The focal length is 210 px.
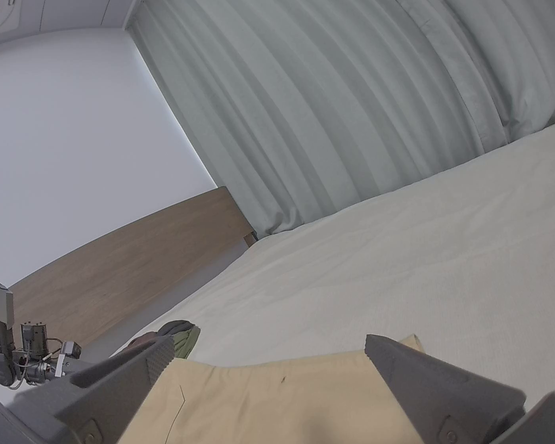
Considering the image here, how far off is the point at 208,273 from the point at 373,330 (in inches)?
40.87

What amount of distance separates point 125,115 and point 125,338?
1.368 m

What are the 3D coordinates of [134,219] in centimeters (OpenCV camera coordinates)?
(-79.2, -2.5, 99.6)

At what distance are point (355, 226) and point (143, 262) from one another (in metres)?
0.981

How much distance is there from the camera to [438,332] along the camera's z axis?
170 mm

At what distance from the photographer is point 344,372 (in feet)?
0.605

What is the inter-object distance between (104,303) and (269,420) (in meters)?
0.948

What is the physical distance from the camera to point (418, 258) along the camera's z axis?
0.321 meters

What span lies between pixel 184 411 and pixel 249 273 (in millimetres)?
614

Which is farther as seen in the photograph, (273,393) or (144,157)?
(144,157)

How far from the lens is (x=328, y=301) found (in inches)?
13.89

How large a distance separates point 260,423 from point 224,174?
1335 mm

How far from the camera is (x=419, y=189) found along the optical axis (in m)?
0.686

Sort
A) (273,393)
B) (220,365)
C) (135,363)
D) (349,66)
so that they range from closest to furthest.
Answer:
(135,363) → (273,393) → (220,365) → (349,66)

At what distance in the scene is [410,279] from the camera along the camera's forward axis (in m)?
0.284

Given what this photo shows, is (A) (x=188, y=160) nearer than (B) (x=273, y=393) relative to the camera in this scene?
No

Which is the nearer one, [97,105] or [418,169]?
[418,169]

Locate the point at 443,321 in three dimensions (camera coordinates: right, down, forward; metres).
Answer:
(0.191, 0.108, 0.179)

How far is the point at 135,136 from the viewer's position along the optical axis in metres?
1.129

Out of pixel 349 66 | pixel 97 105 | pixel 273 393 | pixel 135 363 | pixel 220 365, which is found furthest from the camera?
pixel 97 105

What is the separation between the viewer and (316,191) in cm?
113.1

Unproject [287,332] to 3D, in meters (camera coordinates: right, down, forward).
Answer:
(0.018, 0.189, 0.323)

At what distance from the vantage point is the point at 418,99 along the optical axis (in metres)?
0.697
